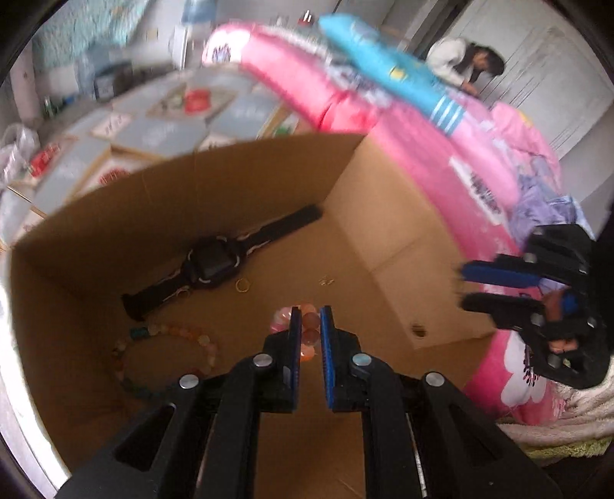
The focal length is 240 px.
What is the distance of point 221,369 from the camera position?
17.1 cm

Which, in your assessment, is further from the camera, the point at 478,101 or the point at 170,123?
the point at 478,101

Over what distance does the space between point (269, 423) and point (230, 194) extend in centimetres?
19.3

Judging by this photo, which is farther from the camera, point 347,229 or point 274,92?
point 274,92

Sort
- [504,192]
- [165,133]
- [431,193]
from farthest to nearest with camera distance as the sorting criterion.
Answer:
[504,192]
[431,193]
[165,133]

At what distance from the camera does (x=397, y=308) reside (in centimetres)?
24.6

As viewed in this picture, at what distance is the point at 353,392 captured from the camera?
6.6 cm

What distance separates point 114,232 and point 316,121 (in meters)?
0.39

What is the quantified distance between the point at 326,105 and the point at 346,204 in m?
0.25

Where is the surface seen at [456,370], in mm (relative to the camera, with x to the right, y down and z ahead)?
(119, 90, 145)

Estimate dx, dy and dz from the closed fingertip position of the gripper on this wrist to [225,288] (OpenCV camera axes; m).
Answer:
(-0.072, -0.008, 0.071)

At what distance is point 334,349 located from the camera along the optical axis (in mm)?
84

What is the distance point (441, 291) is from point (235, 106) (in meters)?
0.39

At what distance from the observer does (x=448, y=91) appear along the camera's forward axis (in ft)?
2.60

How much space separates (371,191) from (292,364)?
0.18 m

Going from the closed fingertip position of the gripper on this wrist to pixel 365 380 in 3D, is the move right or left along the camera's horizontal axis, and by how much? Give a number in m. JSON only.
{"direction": "right", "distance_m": 0.020}

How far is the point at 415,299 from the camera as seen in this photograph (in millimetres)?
220

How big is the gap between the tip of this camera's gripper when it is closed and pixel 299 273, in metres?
0.10

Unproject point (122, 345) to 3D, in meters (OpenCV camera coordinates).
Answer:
(-0.156, 0.074, 0.144)

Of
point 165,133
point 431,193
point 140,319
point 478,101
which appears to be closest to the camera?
point 140,319

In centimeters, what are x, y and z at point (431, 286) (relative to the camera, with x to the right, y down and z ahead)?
(11.6, 2.7, 19.7)

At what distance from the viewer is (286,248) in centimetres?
23.9

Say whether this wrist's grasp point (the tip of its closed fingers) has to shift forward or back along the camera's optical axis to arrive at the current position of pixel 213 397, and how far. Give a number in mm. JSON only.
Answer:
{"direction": "back", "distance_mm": 68}

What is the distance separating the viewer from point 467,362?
14.4 cm

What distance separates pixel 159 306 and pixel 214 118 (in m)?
0.28

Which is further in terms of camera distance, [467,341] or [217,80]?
[217,80]

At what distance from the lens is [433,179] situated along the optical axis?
34.2 centimetres
